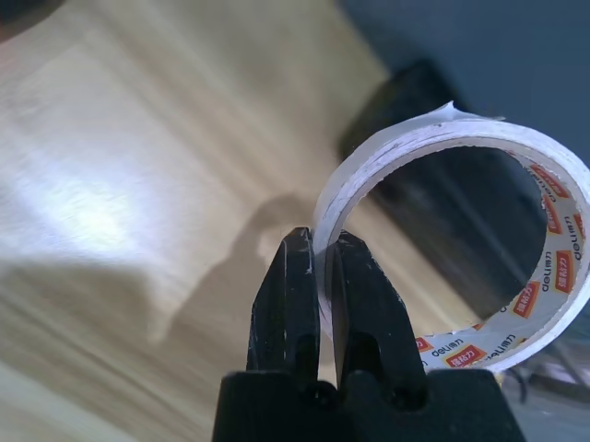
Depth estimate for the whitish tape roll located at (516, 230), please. ~8.6 in
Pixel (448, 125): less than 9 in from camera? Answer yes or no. Yes
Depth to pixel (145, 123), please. ~5.8 in
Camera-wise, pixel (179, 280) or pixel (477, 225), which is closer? Pixel (179, 280)
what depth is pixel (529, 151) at ~4.0 in
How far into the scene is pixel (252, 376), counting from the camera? ~2.4 in
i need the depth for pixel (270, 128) ~7.0 in
